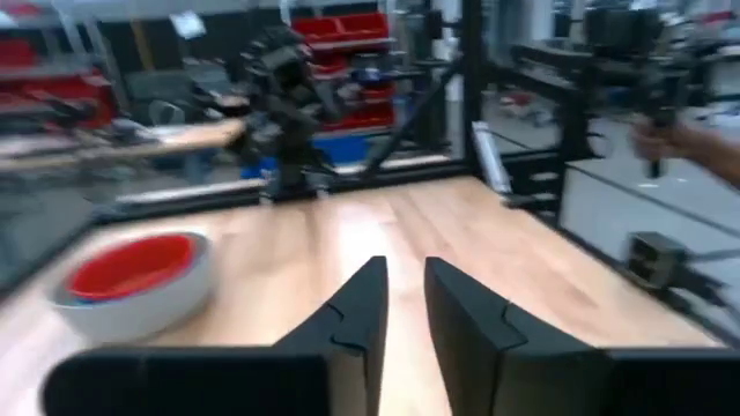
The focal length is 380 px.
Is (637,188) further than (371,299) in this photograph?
Yes

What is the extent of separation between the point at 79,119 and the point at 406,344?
2.97 meters

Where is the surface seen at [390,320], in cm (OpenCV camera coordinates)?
(1.7, 11.1, 38.3)

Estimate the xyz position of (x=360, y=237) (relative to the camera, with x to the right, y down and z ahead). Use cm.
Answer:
(-2.0, 3.9, 57.0)

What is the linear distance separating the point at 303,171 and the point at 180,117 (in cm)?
219.0

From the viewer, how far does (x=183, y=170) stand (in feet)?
8.61

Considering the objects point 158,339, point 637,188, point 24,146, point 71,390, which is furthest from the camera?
point 637,188

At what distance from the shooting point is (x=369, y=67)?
3.90m

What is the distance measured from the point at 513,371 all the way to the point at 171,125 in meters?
2.84

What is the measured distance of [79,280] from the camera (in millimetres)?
395

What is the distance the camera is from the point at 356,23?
12.396 ft

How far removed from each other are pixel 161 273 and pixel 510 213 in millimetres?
513

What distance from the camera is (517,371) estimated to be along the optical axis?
5.1cm

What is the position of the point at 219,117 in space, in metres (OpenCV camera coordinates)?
(-1.120, -0.688, 2.710)

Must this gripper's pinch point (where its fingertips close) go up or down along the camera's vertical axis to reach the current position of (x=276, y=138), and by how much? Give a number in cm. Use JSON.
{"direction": "up", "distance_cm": 12.4}

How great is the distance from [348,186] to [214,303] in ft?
1.27

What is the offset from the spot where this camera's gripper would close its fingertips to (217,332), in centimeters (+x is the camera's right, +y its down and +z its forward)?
(-17.0, 10.5, 27.5)

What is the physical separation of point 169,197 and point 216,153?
1.71 meters

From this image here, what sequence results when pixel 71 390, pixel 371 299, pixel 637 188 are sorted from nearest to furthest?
pixel 71 390
pixel 371 299
pixel 637 188

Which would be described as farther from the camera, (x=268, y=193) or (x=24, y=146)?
(x=24, y=146)

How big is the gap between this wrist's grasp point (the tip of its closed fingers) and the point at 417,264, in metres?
0.38

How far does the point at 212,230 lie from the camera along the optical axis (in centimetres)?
63.4

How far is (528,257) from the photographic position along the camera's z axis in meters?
0.48

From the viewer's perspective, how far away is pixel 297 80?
0.53 meters

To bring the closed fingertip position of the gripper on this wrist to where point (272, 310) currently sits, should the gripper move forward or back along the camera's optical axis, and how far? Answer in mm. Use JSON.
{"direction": "forward", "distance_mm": 305}

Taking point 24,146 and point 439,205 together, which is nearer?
point 439,205

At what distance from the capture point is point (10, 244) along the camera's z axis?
2.40m
